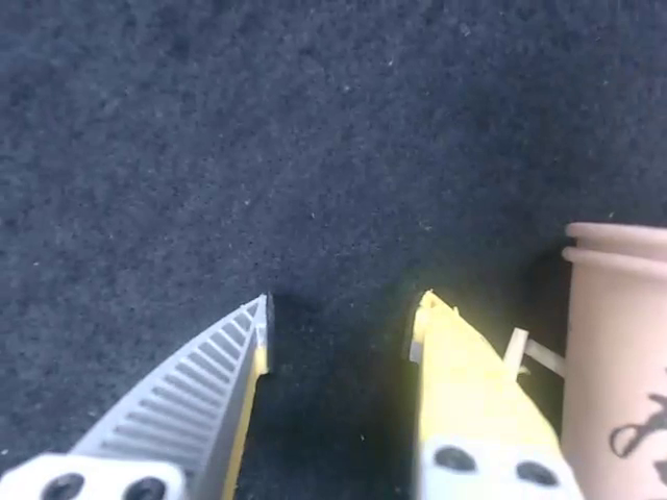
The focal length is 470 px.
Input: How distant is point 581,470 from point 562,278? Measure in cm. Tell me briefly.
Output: About 5.2 cm.
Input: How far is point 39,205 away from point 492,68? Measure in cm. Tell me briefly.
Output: roughly 11.8 cm
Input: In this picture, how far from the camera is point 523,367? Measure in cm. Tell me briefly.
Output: About 13.0 cm.
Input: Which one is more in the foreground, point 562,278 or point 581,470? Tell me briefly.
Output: It looks like point 581,470 is nearer.
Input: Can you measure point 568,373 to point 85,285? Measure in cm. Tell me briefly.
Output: Somewhere around 11.7 cm.
